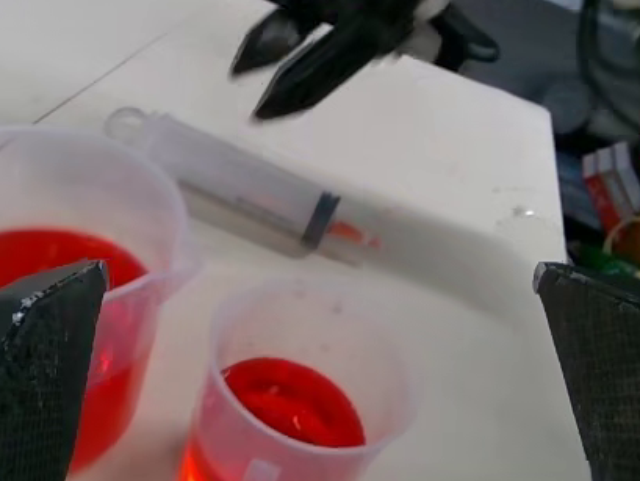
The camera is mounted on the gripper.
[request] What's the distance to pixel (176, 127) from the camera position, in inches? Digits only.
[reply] 17.2
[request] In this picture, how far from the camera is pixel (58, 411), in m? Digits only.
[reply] 0.076
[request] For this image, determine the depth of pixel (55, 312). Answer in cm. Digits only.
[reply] 7.8
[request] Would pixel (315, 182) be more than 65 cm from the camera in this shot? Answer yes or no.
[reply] no
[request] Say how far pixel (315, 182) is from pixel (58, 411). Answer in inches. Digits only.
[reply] 14.6
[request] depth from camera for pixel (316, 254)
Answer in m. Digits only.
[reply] 0.384
